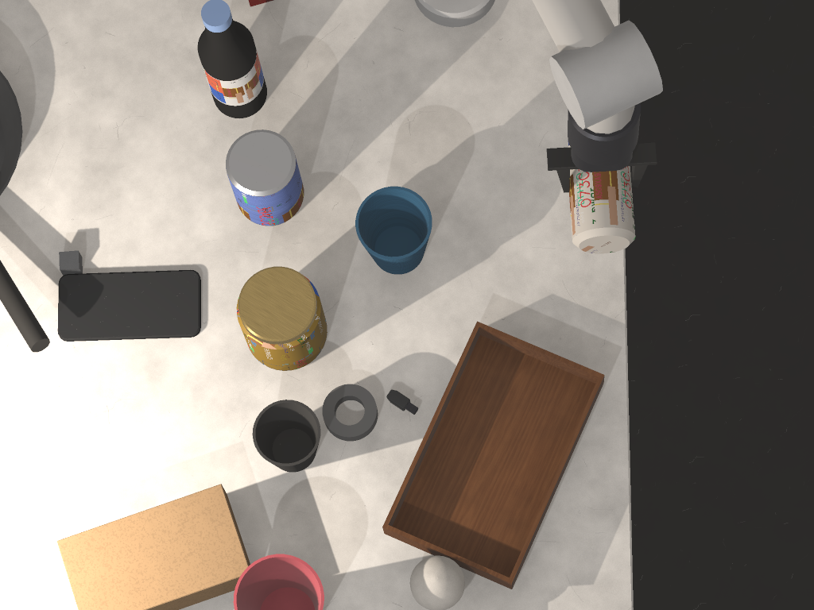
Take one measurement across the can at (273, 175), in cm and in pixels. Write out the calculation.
Real size ≈ 7.2 cm
Endpoints: (231, 187), (298, 168)
Size in the image = √((298 - 231)² + (187 - 168)²) = 70 px
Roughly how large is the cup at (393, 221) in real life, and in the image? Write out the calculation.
Real size ≈ 8.7 cm
Endpoints: (380, 266), (404, 187)
Size in the image = √((404 - 380)² + (266 - 187)²) = 83 px
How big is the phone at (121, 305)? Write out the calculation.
Real size ≈ 15.3 cm
Endpoints: (58, 308), (200, 303)
Size in the image = √((200 - 58)² + (308 - 303)²) = 142 px
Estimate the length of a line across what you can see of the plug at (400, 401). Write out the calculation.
Real size ≈ 3.5 cm
Endpoints: (388, 393), (416, 411)
Size in the image = √((416 - 388)² + (411 - 393)²) = 33 px
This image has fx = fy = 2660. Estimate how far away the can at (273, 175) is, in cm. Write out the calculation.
Distance = focal length · real size / size in the image = 2660 · 7.2 / 70 = 273.6 cm
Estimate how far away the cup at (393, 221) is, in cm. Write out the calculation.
Distance = focal length · real size / size in the image = 2660 · 8.7 / 83 = 278.8 cm
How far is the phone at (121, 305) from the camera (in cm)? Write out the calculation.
Distance = focal length · real size / size in the image = 2660 · 15.3 / 142 = 286.6 cm
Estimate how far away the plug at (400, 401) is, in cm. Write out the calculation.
Distance = focal length · real size / size in the image = 2660 · 3.5 / 33 = 282.1 cm
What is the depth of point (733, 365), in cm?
352.7
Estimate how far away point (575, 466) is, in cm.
279.1
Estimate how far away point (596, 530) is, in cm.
277.1
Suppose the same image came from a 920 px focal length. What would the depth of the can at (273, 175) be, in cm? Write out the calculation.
Distance = focal length · real size / size in the image = 920 · 7.2 / 70 = 94.6 cm
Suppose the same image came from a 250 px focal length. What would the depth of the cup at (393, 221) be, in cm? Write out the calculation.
Distance = focal length · real size / size in the image = 250 · 8.7 / 83 = 26.2 cm
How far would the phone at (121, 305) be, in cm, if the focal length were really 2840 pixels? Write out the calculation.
Distance = focal length · real size / size in the image = 2840 · 15.3 / 142 = 306.0 cm
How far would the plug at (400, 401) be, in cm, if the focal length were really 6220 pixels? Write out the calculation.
Distance = focal length · real size / size in the image = 6220 · 3.5 / 33 = 659.7 cm
